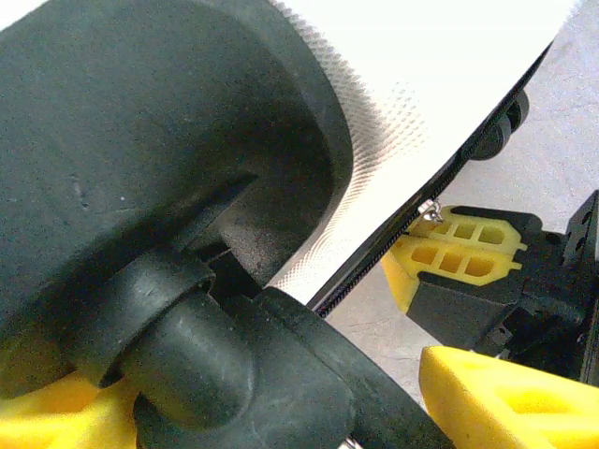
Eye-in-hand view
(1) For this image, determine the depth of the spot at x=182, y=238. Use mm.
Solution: 64 mm
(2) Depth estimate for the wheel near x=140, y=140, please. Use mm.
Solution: 57 mm
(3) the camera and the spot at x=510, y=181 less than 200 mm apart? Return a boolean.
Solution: False
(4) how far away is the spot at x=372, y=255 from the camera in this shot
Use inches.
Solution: 6.0 in
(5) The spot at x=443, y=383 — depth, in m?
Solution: 0.080 m
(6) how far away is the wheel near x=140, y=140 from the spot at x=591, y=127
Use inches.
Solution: 17.1 in
